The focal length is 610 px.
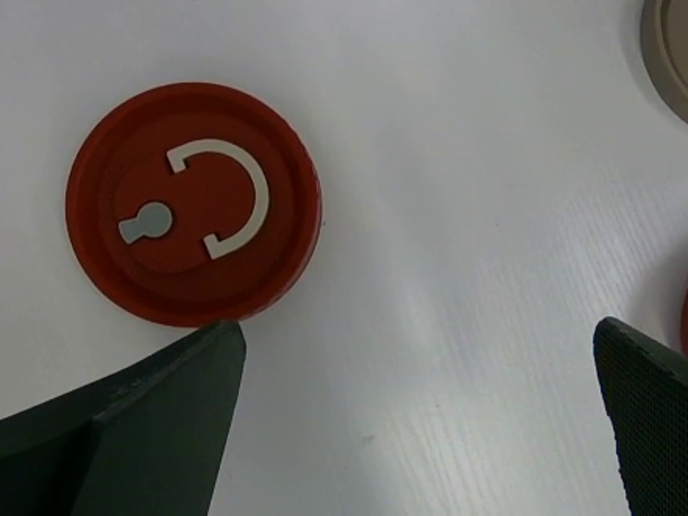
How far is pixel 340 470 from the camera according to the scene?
0.957 feet

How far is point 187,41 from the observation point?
310mm

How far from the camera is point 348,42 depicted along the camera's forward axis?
12.12 inches

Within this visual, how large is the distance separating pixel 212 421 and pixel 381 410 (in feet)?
0.561

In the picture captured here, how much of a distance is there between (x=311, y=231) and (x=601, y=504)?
194 millimetres

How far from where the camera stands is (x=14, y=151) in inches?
12.13

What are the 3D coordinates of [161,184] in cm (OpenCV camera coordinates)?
(-8.3, -3.4, 29.0)

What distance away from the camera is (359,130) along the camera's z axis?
304 mm

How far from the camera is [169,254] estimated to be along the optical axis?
0.941 feet

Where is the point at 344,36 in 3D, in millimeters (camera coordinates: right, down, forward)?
(0, -112, 308)

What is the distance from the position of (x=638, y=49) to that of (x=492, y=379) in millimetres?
189

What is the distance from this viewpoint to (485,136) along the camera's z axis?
0.302 m

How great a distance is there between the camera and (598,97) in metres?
0.302
